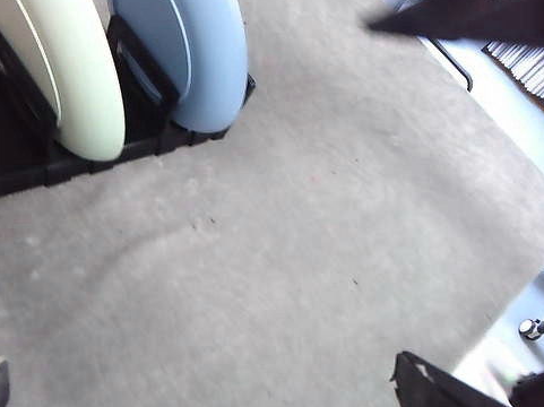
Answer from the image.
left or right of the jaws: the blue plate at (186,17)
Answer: left
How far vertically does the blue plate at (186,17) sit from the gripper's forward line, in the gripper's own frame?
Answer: 9.7 centimeters up
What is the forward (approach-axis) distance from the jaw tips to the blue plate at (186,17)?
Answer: about 31.4 centimeters
